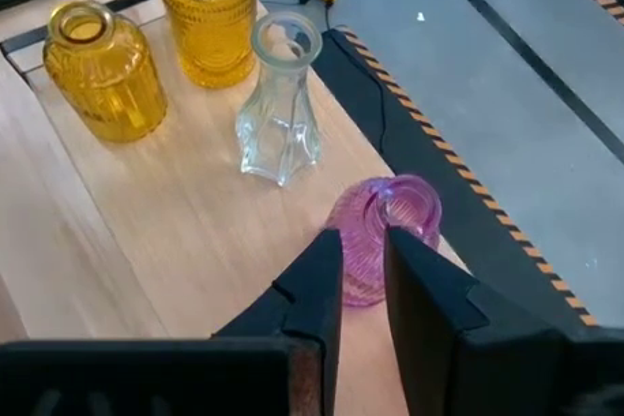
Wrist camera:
Can you tell me if the yellow vase at pixel (100, 67) is too wide for a gripper that opens to 4 cm?
A: Yes
B: No
A
Judging by the image, which way, down or up, should the yellow vase at pixel (100, 67) go to reach the pink ribbed vase at pixel (397, 202)?
A: up
B: down
B
Which way, left or right, should the pink ribbed vase at pixel (397, 202) be dragged across the image to reach the yellow vase at pixel (100, 67)?
A: left
B: right
A
